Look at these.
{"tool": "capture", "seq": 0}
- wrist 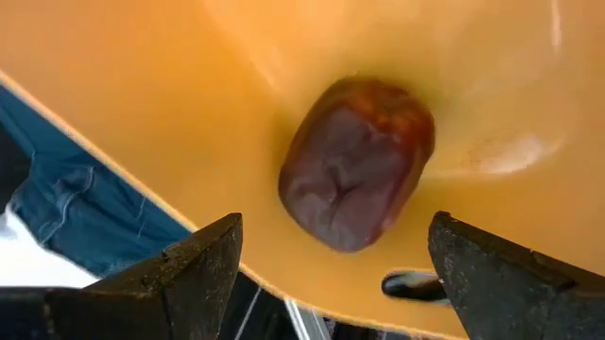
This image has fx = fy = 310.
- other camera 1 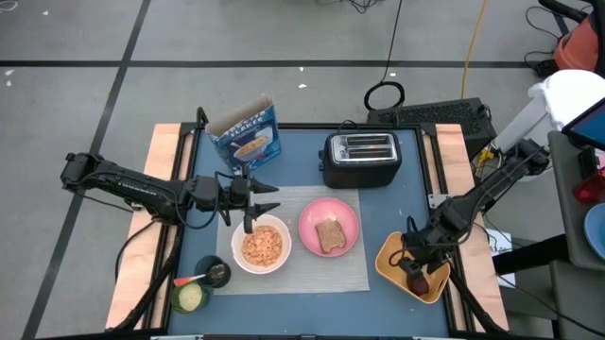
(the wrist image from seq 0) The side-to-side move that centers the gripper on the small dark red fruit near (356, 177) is 0.012 m right.
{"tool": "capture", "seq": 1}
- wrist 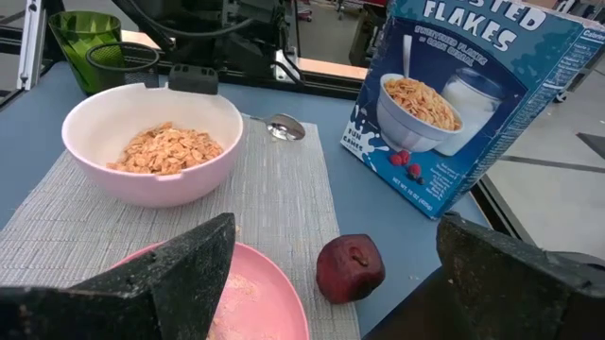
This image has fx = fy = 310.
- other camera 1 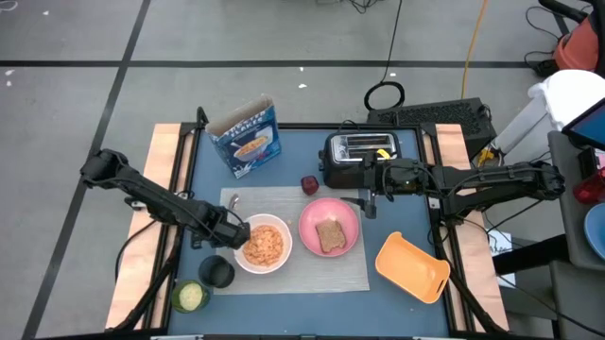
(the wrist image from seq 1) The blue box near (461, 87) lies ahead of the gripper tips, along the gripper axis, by 0.264 m.
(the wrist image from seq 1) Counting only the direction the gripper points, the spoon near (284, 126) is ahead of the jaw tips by 0.422 m.
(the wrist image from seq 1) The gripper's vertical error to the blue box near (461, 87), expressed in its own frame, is 0.025 m up.
